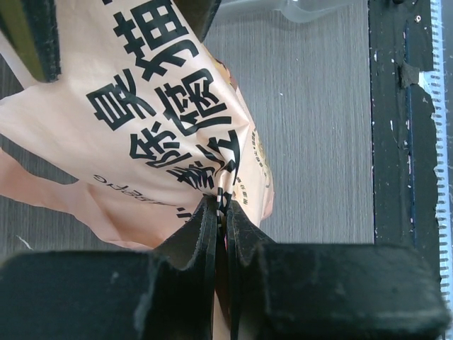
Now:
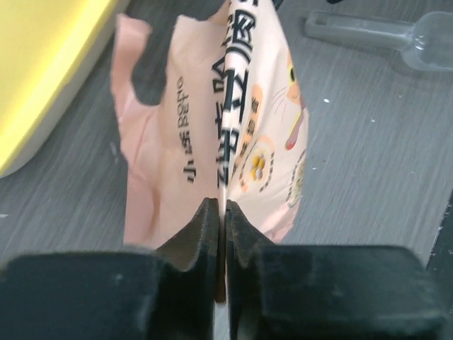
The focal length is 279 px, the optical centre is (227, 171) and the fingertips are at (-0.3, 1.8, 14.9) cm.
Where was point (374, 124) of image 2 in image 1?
[284, 96]
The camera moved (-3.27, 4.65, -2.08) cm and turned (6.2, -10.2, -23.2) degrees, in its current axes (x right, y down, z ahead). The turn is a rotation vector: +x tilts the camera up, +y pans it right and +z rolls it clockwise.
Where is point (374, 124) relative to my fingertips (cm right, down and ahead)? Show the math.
Same point in image 1: (284, 96)
Lens distortion: small
Corrected for the turn = (284, 96) rotated by (-6.2, 10.2, 23.2) degrees = (356, 163)
Shift in y = 163 - 124 = 39 px
Pixels from centre = 163 - 171 = -8 px
Depth = (focal length * move down - pixels from centre * move ahead) / shift = (279 * 4.65 - (-8) * (-2.08)) / 39 = (1297.35 - 16.64) / 39 = 1280.71 / 39 = 32.8 cm
Right of the camera: about 17.5 cm
Down from the camera: about -5.6 cm
Offset = (right, down, depth) - fingertips = (17.5, -5.6, 32.8) - (-0.3, 1.8, 14.9) = (17.8, -7.4, 17.9) cm
Between the fingers? no
